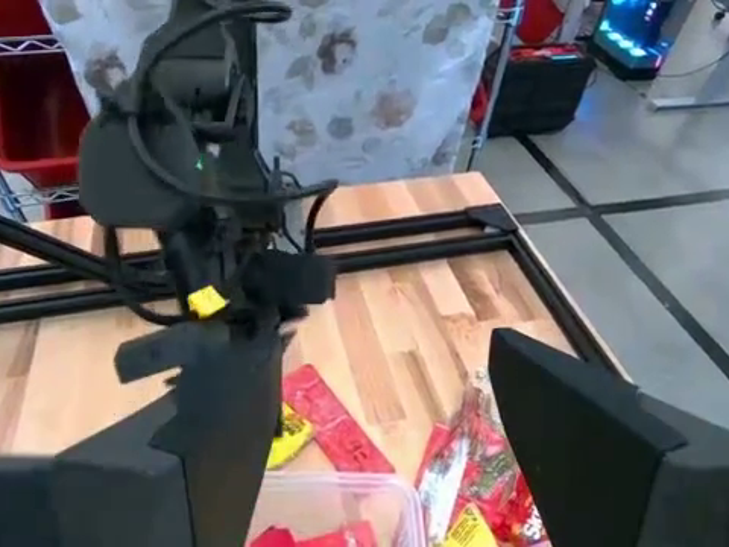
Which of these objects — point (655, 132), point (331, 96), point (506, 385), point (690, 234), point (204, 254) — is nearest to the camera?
point (506, 385)

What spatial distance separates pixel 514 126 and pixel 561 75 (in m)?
0.30

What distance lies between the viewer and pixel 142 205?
251 mm

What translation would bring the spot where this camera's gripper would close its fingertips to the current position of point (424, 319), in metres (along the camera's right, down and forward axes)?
(0.067, 0.039, 0.503)

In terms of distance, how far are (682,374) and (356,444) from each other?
1510mm

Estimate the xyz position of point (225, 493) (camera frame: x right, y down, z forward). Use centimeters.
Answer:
(-2.0, 3.2, 7.0)

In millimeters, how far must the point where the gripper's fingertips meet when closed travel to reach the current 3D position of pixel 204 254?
195

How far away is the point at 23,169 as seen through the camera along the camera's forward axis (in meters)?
0.98

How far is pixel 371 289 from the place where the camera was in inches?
25.25

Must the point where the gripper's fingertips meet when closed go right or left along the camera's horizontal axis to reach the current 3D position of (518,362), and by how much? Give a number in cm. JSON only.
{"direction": "right", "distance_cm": 2.2}

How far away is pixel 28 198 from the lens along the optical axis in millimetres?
1063

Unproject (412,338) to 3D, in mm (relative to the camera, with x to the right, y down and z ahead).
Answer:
(57, 77, 593)

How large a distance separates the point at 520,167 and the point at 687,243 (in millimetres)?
753

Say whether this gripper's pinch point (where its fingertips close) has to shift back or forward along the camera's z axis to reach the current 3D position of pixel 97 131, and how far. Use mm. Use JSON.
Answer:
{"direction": "forward", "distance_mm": 140}

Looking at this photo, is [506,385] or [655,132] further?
[655,132]

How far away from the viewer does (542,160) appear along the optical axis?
7.870 ft

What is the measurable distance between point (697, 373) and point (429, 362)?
57.06 inches

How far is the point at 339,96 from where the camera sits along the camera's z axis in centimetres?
107.2

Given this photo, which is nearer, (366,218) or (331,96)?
(366,218)

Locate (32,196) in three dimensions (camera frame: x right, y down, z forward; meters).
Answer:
(-0.734, -0.170, 1.054)

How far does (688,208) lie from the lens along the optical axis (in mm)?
2209

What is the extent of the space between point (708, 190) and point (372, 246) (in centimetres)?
227.7

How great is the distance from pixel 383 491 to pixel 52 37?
92.3cm

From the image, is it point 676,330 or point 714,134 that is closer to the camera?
point 676,330

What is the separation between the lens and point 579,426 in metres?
0.07

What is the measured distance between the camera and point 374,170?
1242mm

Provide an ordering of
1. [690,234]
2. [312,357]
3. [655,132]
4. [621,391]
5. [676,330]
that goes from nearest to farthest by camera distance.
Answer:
1. [621,391]
2. [312,357]
3. [676,330]
4. [690,234]
5. [655,132]
